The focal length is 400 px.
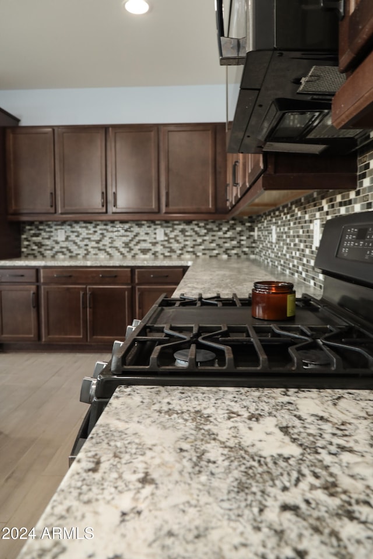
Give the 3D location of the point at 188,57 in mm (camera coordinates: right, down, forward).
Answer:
(17, -1863, 3385)

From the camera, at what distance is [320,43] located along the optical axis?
0.71 metres

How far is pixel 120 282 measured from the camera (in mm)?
3615

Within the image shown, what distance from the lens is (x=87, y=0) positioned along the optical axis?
8.42ft

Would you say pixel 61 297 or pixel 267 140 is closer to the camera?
pixel 267 140

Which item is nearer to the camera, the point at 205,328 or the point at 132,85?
the point at 205,328

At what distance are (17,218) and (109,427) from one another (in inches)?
153

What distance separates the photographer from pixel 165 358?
760 millimetres

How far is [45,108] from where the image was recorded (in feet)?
13.5

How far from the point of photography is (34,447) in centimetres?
197

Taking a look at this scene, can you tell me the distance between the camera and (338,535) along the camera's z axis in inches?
12.0

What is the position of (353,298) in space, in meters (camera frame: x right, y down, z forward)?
(0.44, 0.05, 1.07)

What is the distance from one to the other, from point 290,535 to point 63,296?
3580 mm

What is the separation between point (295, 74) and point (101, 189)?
3.27 meters

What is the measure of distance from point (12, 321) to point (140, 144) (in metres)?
2.05

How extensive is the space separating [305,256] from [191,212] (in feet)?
6.66

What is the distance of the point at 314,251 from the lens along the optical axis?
6.00 ft

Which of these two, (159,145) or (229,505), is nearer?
(229,505)

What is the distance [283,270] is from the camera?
8.51ft

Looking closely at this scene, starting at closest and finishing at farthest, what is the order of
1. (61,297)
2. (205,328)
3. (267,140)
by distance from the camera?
(205,328) → (267,140) → (61,297)

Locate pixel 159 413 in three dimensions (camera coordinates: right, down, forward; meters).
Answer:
(-0.04, 0.17, 0.52)

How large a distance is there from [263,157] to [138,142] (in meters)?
2.56

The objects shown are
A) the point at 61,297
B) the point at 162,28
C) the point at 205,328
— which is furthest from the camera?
the point at 61,297
